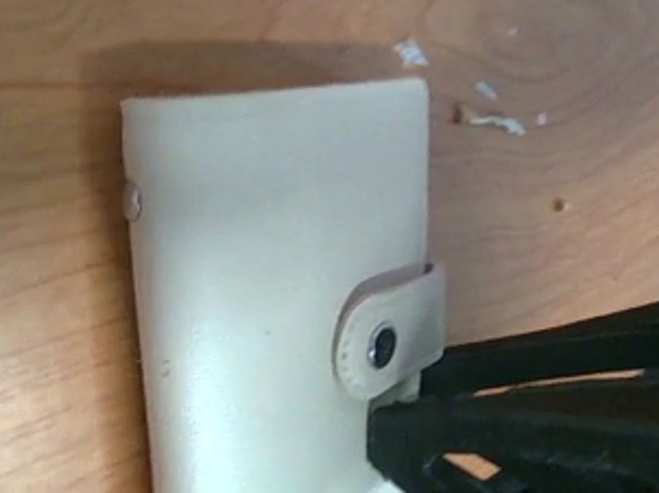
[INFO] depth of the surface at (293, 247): 0.157 m.
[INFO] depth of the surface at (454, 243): 0.227 m.
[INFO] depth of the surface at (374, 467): 0.185 m.
